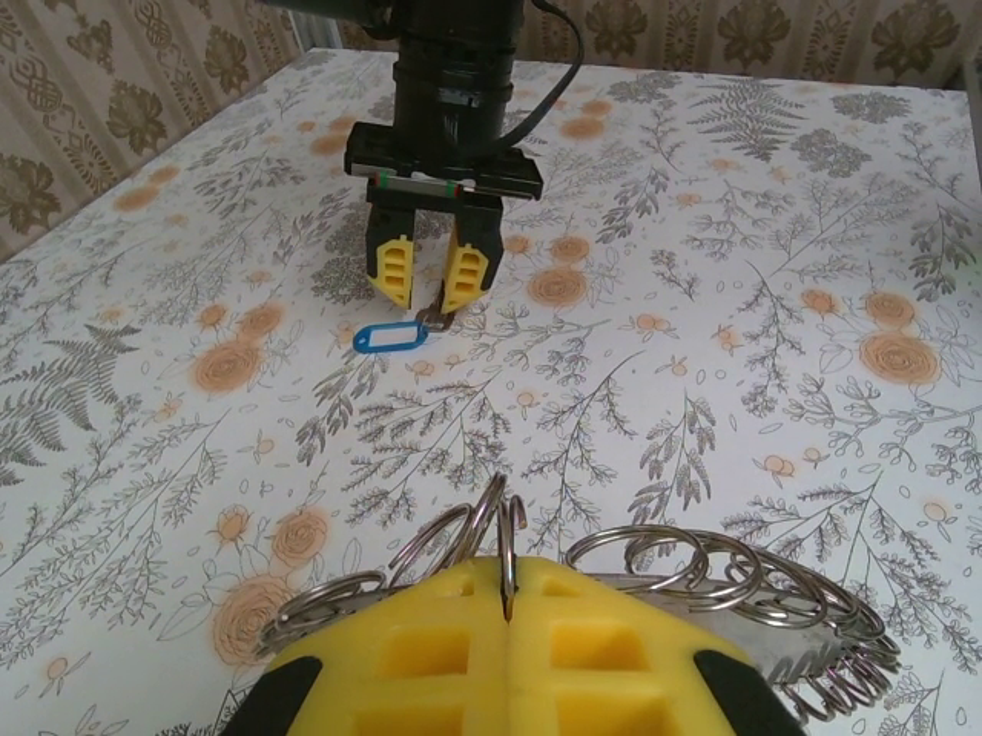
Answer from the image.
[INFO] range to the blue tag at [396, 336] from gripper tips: 30.0 centimeters.
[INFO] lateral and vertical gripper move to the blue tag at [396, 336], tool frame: 6.6 centimeters left and 7.6 centimeters down.
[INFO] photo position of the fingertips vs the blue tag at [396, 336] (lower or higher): Lower.
